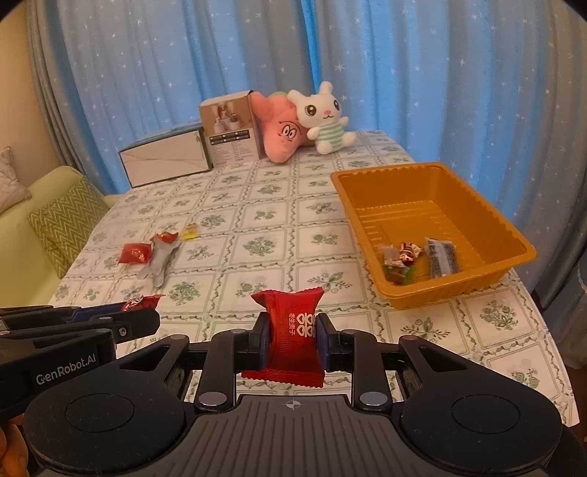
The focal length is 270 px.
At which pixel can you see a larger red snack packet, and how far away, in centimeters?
[292, 338], 13.0 centimeters

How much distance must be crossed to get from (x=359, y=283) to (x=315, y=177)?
1.004ft

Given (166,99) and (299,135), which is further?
(166,99)

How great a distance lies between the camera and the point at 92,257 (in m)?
0.477

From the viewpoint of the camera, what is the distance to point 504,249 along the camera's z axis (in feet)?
0.920

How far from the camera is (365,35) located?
1.976 feet

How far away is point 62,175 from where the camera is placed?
1.062 metres

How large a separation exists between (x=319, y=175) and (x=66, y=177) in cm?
139.9

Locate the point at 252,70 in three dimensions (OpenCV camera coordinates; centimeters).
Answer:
(-14.0, -63.6, 79.0)

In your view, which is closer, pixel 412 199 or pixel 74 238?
pixel 412 199

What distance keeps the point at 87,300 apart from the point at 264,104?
601mm

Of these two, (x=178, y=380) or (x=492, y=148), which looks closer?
(x=178, y=380)

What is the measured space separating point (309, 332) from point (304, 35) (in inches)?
33.82

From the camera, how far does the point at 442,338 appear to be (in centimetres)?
25.5

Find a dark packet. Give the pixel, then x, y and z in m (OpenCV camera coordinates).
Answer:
[442, 257], at (0.189, 0.004, 0.311)

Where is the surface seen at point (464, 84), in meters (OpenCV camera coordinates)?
(0.542, -0.537, 0.617)

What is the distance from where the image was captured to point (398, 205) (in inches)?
17.79

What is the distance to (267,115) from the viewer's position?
0.646m

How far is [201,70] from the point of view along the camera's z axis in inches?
33.26
